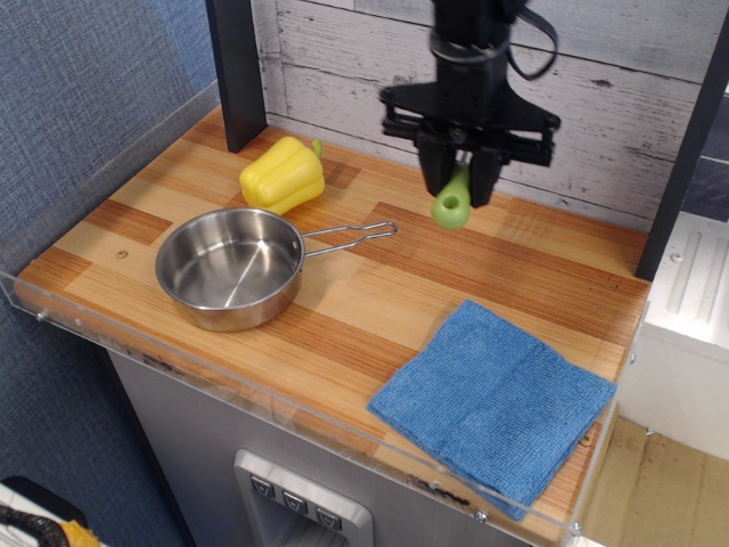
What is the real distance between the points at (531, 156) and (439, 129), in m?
0.055
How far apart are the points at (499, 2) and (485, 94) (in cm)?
5.2
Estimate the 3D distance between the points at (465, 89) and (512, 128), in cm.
3.4
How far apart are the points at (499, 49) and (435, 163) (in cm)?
8.5
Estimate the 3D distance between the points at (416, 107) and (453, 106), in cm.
2.4
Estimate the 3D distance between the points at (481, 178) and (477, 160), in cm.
1.4
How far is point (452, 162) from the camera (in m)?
0.438
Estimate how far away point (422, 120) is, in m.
0.399
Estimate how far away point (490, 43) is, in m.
0.343
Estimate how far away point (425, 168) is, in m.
0.415
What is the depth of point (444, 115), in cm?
38.2
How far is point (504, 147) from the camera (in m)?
0.386
